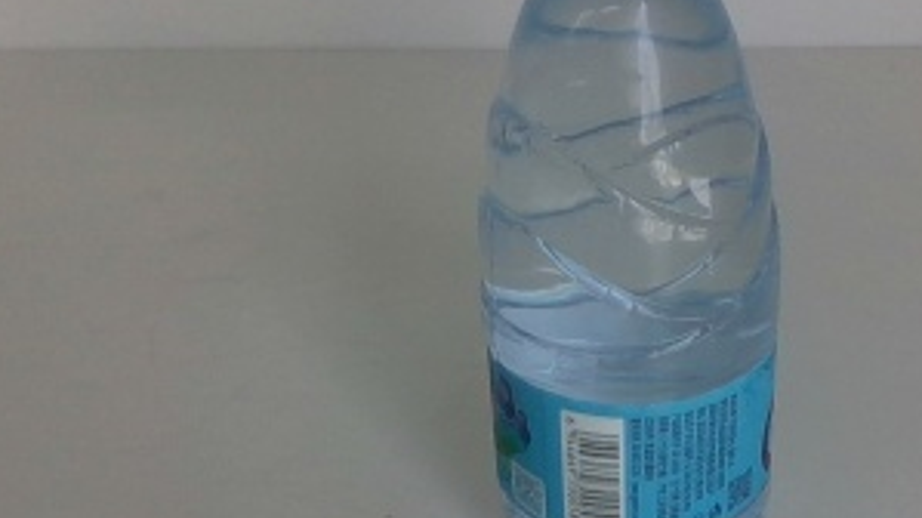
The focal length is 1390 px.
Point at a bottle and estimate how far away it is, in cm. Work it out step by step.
Pixel: (630, 211)
Endpoints: (482, 232), (775, 232)
Size in the image = 775 - 482 = 293 px
Real size ~ 6.1 cm
Depth = focal length * real size / size in the image = 1390 * 6.1 / 293 = 28.9 cm
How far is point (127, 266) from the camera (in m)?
0.467
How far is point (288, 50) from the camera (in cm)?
62.8
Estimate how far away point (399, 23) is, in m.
0.613
